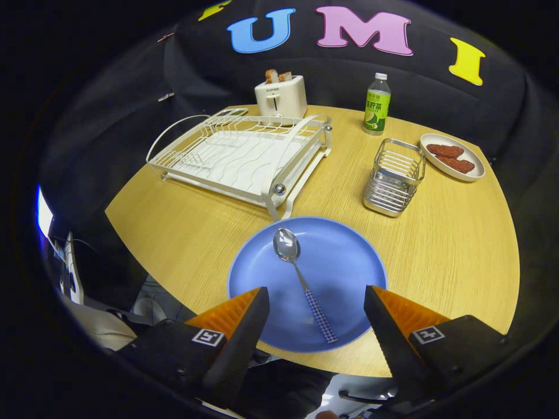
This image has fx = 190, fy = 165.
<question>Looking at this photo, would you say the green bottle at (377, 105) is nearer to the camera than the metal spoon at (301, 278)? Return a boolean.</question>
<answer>False</answer>
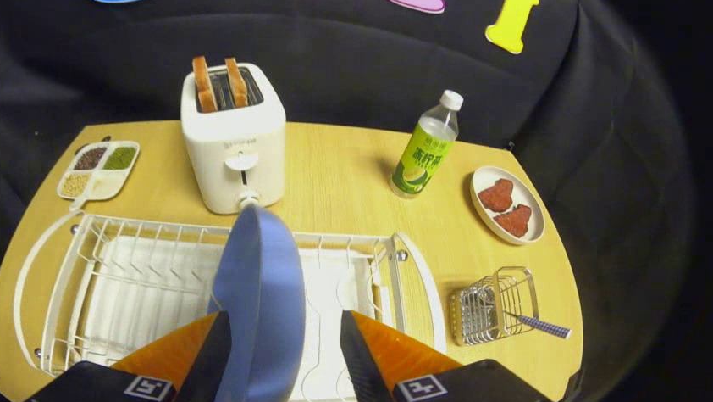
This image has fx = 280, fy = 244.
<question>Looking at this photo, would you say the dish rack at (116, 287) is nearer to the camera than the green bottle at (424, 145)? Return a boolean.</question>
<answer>True</answer>
